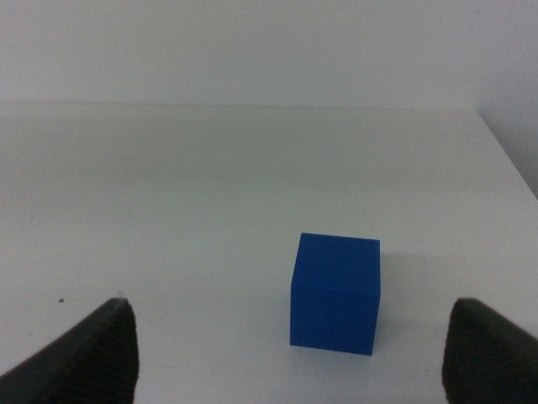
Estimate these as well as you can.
### What forward distance along the approach axis separates the fingertips from the blue cube at x=334, y=293?
143 millimeters.

### distance left right from fingers to the blue cube at x=334, y=293?
It's 31 millimeters right.

